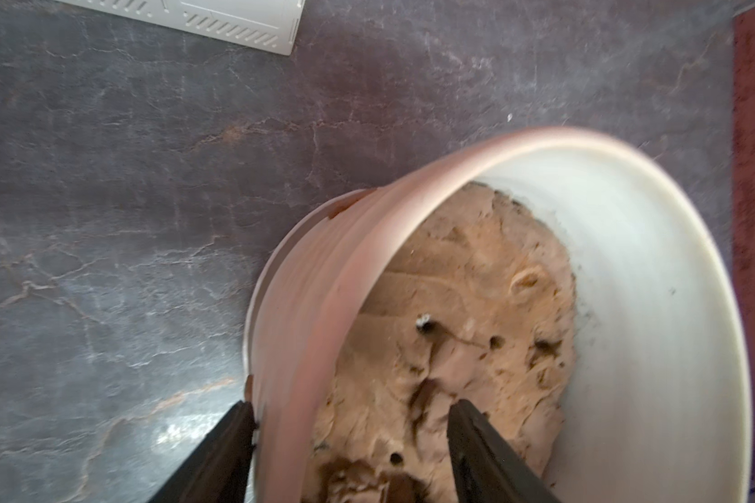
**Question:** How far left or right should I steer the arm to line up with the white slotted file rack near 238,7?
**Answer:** 7.2 centimeters left

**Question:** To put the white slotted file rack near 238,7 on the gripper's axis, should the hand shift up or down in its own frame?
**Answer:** up

